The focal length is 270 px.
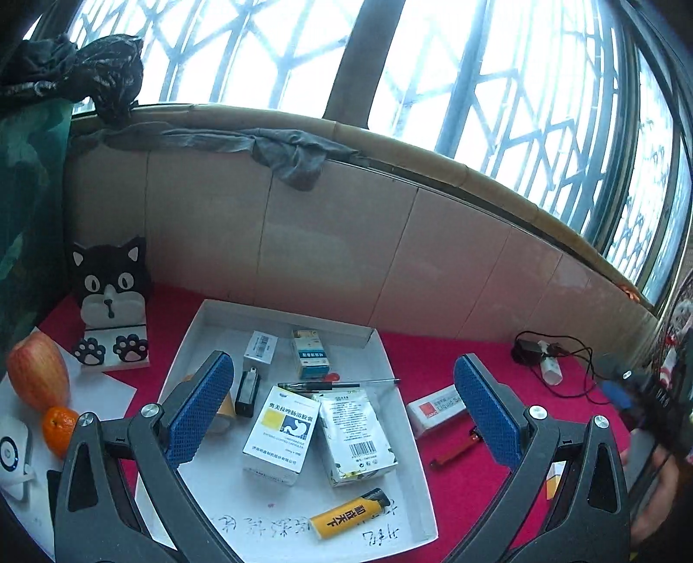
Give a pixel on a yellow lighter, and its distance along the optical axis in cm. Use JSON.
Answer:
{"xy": [351, 512], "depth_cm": 17.1}

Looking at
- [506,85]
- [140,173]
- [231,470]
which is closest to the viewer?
[231,470]

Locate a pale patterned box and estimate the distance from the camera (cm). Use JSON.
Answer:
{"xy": [357, 435], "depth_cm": 22.8}

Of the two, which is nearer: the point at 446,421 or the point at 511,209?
the point at 446,421

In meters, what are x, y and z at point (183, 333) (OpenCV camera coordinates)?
(-0.212, 0.066, 0.307)

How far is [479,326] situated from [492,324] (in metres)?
0.036

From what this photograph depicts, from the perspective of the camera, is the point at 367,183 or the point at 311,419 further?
the point at 367,183

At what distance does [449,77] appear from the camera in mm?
420

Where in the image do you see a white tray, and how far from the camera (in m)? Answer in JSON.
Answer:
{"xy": [208, 320], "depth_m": 0.330}

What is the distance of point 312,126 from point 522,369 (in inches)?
23.03

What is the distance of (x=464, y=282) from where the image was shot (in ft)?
1.399

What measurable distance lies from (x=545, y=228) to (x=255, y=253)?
571 mm

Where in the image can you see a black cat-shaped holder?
(110, 303)

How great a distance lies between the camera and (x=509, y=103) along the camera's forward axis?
45.8 centimetres

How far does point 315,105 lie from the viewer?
441 mm

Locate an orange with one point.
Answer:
[59, 428]

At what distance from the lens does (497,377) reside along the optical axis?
408 mm

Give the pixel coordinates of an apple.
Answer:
(37, 372)

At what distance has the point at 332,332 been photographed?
1.233ft

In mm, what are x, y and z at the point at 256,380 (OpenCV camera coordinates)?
(-93, 104, 263)

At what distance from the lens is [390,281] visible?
40.8cm

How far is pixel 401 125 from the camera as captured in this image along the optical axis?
47.7cm

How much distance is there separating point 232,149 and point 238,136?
2.3 centimetres
